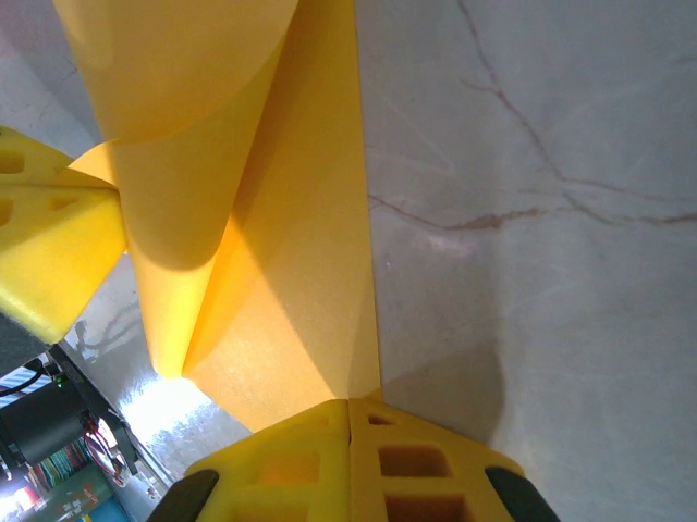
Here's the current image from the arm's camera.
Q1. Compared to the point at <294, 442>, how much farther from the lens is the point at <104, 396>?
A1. Roughly 29.3cm

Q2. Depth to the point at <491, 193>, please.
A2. Roughly 5.1cm

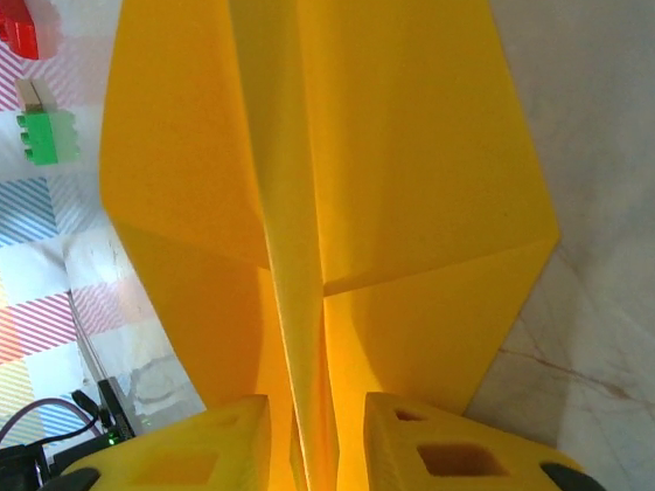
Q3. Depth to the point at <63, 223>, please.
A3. Roughly 50.1cm

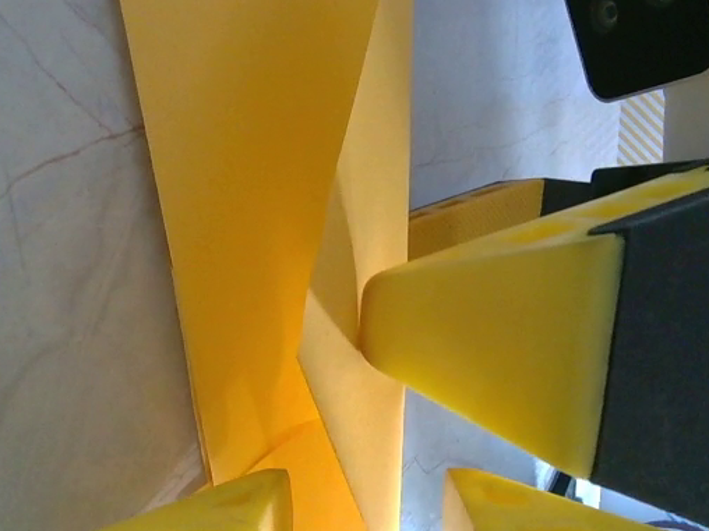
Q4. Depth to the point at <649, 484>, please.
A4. Roughly 7.6cm

